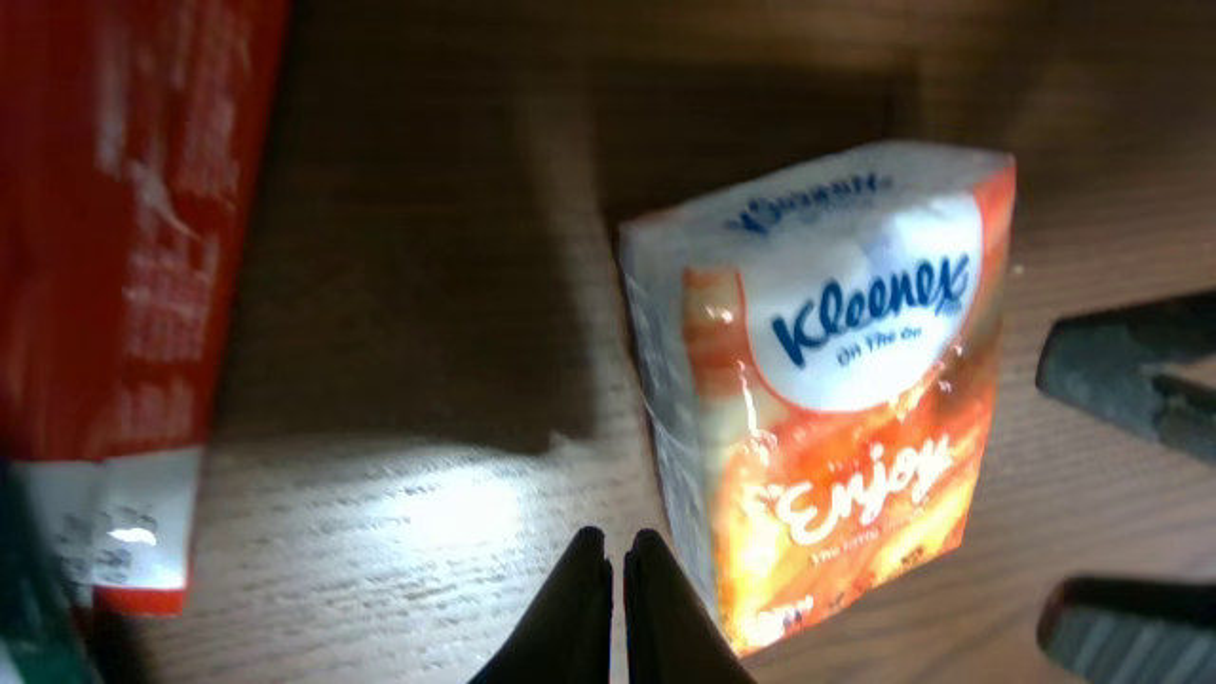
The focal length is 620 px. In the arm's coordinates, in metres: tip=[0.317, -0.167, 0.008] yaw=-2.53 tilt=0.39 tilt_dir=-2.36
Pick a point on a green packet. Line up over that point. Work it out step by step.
Green packet: at (40, 639)
Going straight down, the gripper lands at: (571, 498)
Error right in the picture ≈ -0.070 m
Error up in the picture ≈ 0.009 m (as if seen from straight overhead; perspective puts the point's pixel below the landing spot)
Picture right, in the arm's axes = (cos(yaw), sin(yaw)) = (cos(-2.53), sin(-2.53)) = (-0.819, -0.574)
Picture up, in the arm's axes = (-sin(yaw), cos(yaw)) = (0.574, -0.819)
Move = error right · picture right + error up · picture up = -0.070 · (-0.819, -0.574) + 0.009 · (0.574, -0.819) = (0.062, 0.033) m
New position = tip + move = (0.317, -0.167) + (0.062, 0.033) = (0.379, -0.134) m
Distance to move = √(0.062² + 0.033²) = 0.070 m
Already lined up (within 0.02 m)? 0.070 ≥ 0.02, so no
